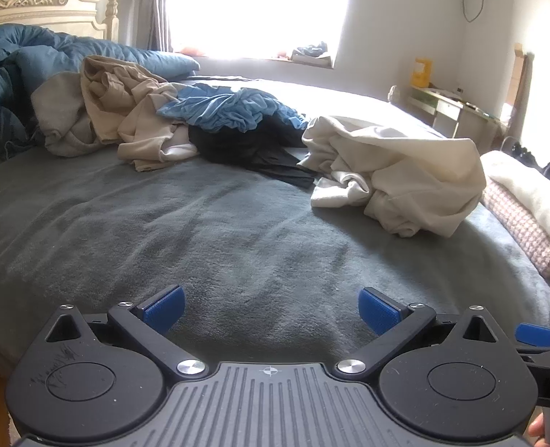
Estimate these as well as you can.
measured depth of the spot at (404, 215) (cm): 31.7
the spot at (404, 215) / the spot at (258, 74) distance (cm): 213.2
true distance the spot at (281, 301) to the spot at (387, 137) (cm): 27.0
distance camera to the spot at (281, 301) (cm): 23.8
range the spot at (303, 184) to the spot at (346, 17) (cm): 216.4
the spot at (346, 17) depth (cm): 170.5
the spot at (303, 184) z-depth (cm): 40.7
